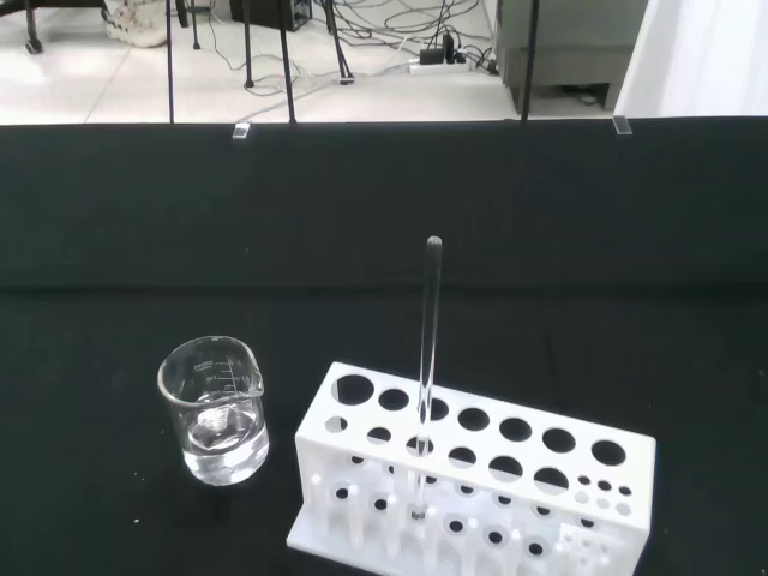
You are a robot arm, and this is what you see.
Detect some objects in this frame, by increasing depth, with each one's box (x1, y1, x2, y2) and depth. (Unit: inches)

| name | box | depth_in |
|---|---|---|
| glass stirring rod | [412, 236, 442, 520] | 15.4 |
| white test tube rack | [287, 362, 655, 576] | 17.9 |
| glass beaker | [157, 336, 269, 486] | 22.5 |
| grey cabinet | [497, 0, 648, 109] | 90.3 |
| white power strip | [409, 61, 470, 76] | 109.0 |

